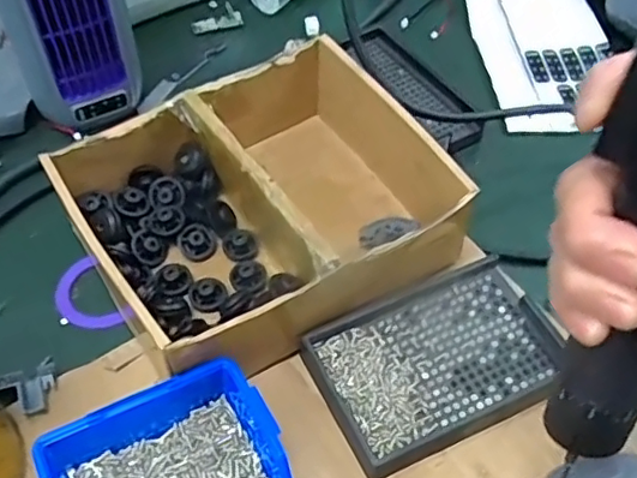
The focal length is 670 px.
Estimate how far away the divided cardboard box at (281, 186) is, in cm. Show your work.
Edges: (107, 291), (417, 122)
Actual size ≈ 22.0 cm
Size in the image = sqrt((417 - 107)^2 + (291 - 122)^2) = 353 px
Distance from the camera = focal length * actual size / size in the image = 670 * 22.0 / 353 = 41.8 cm
